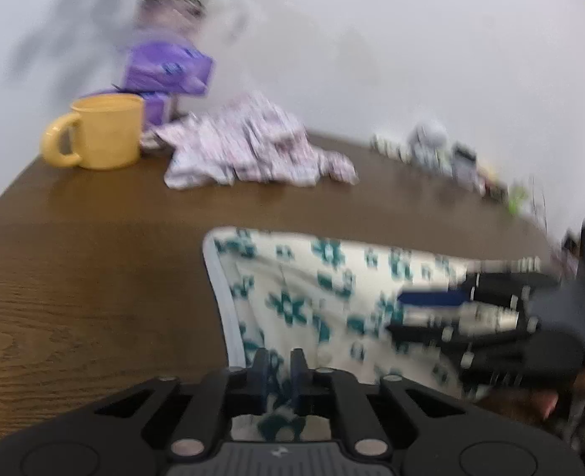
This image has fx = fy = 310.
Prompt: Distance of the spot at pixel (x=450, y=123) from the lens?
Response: 807 mm

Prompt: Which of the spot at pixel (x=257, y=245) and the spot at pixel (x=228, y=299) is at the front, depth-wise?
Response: The spot at pixel (x=228, y=299)

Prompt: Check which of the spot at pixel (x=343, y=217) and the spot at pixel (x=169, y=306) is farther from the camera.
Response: The spot at pixel (x=343, y=217)

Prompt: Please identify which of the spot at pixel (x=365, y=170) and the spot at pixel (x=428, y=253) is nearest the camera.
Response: The spot at pixel (x=428, y=253)

